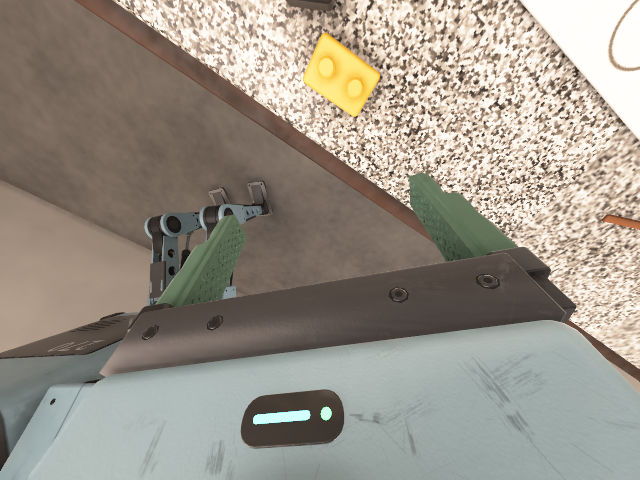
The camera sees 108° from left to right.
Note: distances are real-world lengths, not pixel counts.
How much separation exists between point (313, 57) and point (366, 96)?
0.084m

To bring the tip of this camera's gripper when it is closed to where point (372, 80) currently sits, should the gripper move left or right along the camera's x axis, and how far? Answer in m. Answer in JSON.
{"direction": "right", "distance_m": 0.068}

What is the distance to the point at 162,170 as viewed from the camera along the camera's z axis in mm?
1238

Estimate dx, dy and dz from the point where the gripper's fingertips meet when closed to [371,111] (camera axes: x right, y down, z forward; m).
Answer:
(0.079, -0.179, 0.212)

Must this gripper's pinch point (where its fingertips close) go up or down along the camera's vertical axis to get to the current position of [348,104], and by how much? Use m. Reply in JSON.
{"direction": "up", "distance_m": 0.169}

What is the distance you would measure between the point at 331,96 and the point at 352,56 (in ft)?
0.165

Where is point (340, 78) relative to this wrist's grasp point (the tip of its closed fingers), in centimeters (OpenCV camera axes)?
(2.6, -19.4, 15.9)

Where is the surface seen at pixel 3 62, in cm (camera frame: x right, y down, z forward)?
(-137.7, -77.2, 102.0)

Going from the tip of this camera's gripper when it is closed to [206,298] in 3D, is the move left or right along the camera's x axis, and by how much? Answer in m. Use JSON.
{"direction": "left", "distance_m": 0.054}

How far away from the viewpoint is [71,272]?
1.234m

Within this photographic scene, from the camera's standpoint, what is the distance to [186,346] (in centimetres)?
6.2

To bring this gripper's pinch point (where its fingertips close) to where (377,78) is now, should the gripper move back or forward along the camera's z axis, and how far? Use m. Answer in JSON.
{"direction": "forward", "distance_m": 0.156}

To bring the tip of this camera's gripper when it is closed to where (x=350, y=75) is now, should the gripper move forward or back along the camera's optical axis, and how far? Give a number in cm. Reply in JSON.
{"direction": "forward", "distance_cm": 15.6}

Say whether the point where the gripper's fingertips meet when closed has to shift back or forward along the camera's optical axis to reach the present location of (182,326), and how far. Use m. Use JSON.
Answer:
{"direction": "back", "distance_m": 0.084}

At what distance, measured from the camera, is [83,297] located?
1.189 metres

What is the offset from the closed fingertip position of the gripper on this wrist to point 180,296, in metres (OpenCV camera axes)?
(-0.060, 0.044, -0.052)

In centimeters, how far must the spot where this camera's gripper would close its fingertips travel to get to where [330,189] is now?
109.6

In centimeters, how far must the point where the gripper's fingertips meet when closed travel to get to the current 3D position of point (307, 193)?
111.6

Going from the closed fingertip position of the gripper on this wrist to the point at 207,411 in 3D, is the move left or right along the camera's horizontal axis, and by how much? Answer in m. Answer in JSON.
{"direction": "left", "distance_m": 0.023}

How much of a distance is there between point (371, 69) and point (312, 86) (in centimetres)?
7.9
